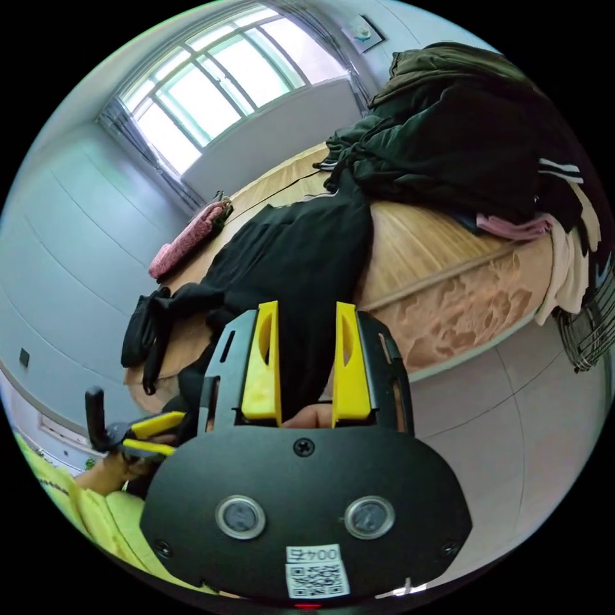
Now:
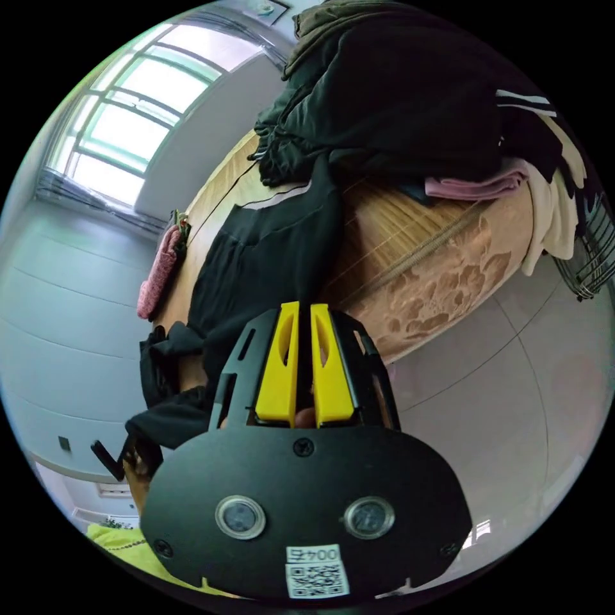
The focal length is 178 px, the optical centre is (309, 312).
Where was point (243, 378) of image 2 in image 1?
moved
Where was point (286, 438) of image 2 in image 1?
on the gripper
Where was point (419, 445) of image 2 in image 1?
on the gripper
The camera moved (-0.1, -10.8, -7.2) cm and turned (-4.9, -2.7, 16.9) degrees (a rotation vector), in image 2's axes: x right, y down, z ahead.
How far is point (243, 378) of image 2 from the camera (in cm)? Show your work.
In image 1: it moved, so can't triangulate
Depth ≈ 7.0 cm
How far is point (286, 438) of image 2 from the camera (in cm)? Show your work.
In image 1: it moves with the camera, so can't triangulate
Depth ≈ 4.7 cm
